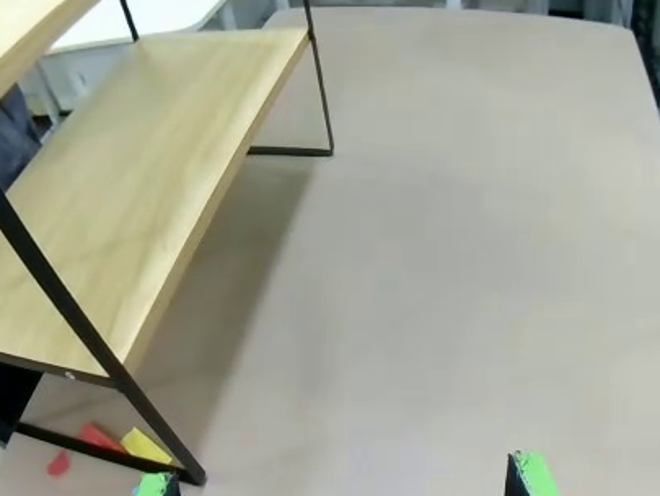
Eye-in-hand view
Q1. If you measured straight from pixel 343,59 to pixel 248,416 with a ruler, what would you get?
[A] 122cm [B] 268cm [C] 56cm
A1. [C] 56cm

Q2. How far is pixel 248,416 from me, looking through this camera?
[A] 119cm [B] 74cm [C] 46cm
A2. [C] 46cm

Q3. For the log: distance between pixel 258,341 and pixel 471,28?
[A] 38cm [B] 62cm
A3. [B] 62cm

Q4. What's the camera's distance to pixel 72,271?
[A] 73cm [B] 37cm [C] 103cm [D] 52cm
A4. [B] 37cm

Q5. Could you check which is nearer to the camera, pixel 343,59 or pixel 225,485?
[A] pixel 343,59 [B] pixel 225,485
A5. [B] pixel 225,485

